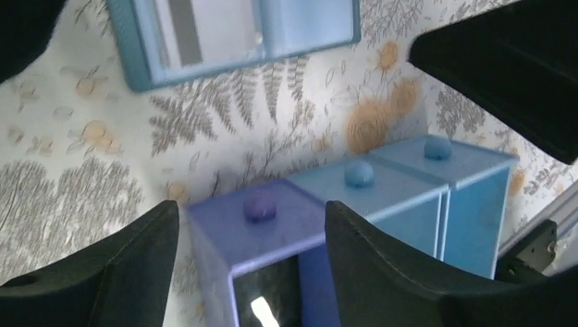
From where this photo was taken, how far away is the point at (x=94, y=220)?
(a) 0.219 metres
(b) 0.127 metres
a
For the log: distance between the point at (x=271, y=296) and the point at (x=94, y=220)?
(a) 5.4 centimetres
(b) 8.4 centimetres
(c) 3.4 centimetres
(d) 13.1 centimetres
d
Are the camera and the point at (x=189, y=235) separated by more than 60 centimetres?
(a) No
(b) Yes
a
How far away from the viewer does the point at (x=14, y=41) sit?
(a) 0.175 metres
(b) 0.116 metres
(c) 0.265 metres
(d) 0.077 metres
b
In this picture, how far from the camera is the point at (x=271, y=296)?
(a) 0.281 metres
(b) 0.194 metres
a
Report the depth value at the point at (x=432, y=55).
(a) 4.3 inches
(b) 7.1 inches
b
